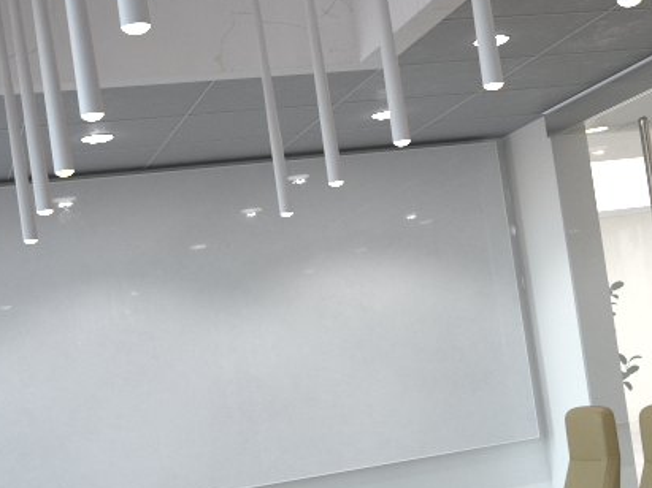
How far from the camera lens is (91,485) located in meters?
10.4

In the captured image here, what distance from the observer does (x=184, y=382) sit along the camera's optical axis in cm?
1070

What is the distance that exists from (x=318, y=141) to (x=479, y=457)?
2920mm

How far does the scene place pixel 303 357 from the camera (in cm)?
1096

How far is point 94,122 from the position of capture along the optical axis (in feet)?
29.4

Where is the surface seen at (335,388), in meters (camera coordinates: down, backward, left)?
(1.14, -11.00, -0.08)

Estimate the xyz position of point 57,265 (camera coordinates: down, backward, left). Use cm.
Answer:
(17, -1058, 195)

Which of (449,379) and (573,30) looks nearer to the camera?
(573,30)

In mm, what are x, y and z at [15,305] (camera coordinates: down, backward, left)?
(454, -10464, 2241)

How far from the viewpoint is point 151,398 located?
34.9 ft

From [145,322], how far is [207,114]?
2.14 metres

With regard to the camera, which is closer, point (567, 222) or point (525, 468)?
point (567, 222)

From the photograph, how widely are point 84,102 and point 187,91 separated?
13.3 ft

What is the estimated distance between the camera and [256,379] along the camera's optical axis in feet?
35.6

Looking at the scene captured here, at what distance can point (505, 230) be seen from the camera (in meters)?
11.5

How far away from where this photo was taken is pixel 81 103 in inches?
173

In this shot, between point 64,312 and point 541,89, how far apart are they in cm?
383

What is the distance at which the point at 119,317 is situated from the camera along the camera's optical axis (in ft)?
34.9

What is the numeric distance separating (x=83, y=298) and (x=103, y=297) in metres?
0.15

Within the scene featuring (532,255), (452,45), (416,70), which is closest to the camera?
(452,45)

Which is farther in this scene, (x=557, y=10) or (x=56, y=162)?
(x=557, y=10)

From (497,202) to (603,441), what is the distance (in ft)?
16.9

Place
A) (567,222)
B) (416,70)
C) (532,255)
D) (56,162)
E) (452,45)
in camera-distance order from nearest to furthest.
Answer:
1. (56,162)
2. (452,45)
3. (416,70)
4. (567,222)
5. (532,255)
